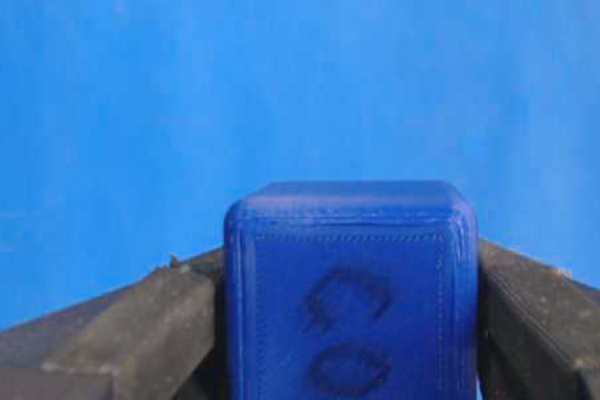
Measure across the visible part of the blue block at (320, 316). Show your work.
Actual size: about 3.8 cm
Edge pixels: (227, 316), (475, 316)
Apparent size = 475 - 227 = 248 px
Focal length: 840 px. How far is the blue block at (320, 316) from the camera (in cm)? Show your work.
Depth = focal length * actual size / apparent size = 840 * 3.8 / 248 = 12.9 cm
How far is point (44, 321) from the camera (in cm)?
11.1
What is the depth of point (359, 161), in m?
0.393
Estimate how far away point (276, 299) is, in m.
0.128
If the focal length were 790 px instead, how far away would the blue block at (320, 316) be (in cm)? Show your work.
Depth = focal length * actual size / apparent size = 790 * 3.8 / 248 = 12.1 cm
